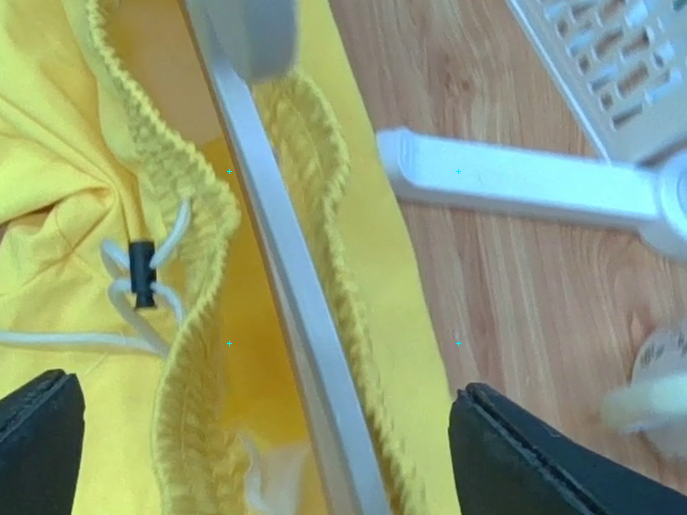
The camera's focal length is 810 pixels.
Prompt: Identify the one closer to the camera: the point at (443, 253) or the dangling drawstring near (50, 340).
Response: The dangling drawstring near (50, 340).

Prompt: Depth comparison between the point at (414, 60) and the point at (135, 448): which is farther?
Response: The point at (414, 60).

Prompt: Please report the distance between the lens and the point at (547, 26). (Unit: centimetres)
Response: 47.8 cm.

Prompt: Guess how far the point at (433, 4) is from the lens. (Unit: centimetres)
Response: 48.4 cm.

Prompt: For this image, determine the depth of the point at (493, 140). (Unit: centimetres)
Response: 46.8 cm.

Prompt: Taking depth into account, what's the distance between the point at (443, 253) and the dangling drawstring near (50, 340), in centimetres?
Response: 21.1 cm.

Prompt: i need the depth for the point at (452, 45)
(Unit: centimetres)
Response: 48.0 cm.

